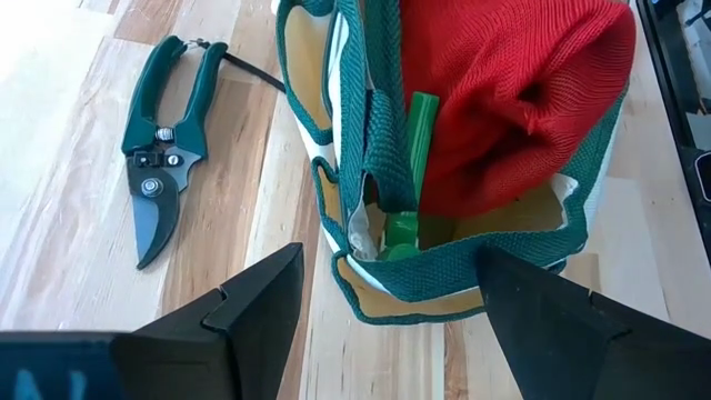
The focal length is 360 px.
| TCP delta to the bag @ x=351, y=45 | 1.2cm to the left, 6.3cm up, 1.6cm forward. |
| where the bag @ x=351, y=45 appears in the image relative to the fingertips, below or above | Above. |
